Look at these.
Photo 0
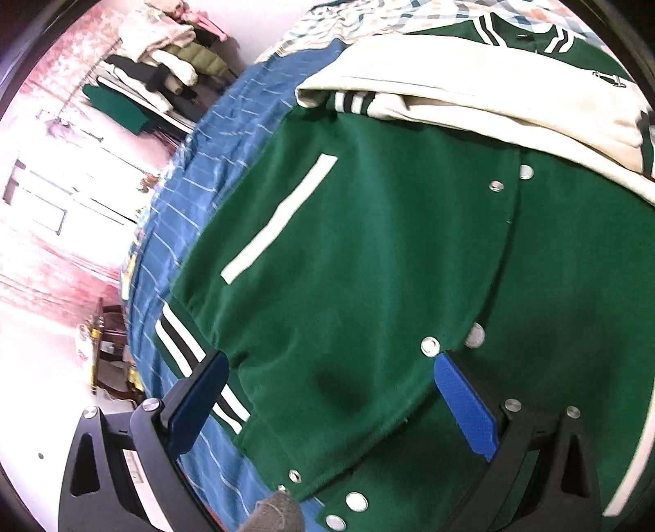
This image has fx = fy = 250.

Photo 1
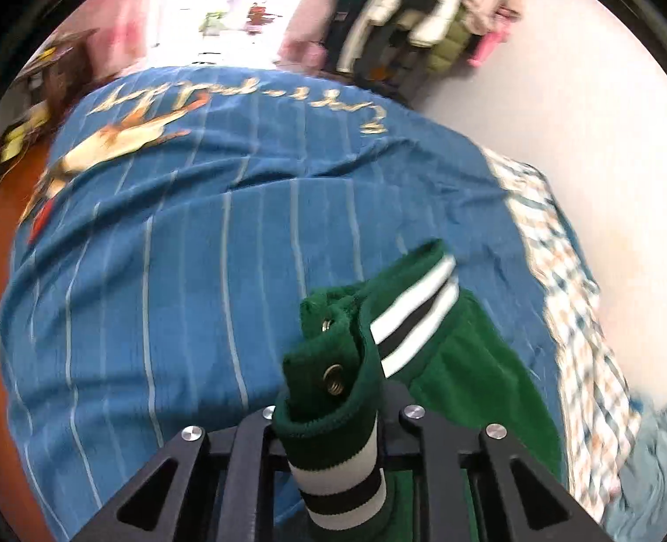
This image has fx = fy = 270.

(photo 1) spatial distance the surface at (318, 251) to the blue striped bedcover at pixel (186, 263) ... 12 centimeters
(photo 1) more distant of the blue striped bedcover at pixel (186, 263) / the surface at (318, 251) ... the surface at (318, 251)
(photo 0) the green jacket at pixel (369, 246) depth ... 16 centimeters
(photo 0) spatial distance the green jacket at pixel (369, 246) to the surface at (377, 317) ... 5 centimeters
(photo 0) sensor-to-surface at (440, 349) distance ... 12 centimeters
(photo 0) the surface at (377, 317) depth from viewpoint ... 14 centimeters
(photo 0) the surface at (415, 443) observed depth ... 11 centimeters
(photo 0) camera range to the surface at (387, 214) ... 16 centimeters
